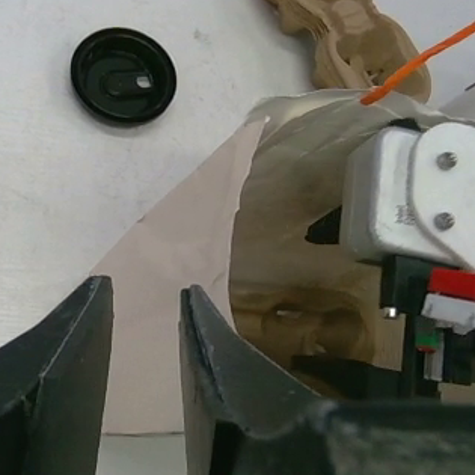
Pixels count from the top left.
Compute the depth of the paper bag at (320, 305) in camera coordinates.
A: 45.9 centimeters
B: 129.3 centimeters
C: 77.1 centimeters
D: 27.4 centimeters

A

Compute the depth of the black lid at (122, 74) in camera coordinates.
A: 51.4 centimeters
B: 89.1 centimeters

A

How wide is the black lid at (122, 74) where the fingers would close on it?
A: 16.5 centimeters
B: 4.9 centimeters
C: 9.0 centimeters

C

